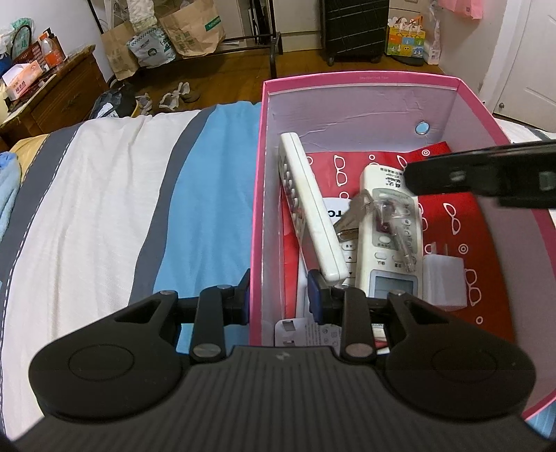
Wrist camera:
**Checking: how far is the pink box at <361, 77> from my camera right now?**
8.1 inches

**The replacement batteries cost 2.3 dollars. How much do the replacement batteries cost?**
2.3 dollars

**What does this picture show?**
A black gripper is at an open pink-edged box holding white remotes and other small items, on a striped bed cover in a room with a wooden floor.

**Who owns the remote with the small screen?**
Can't tell from the photo.

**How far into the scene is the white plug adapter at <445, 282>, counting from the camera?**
6.5 inches

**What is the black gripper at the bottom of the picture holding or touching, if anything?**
Its fingers are on either side of one wall of the pink-edged box.

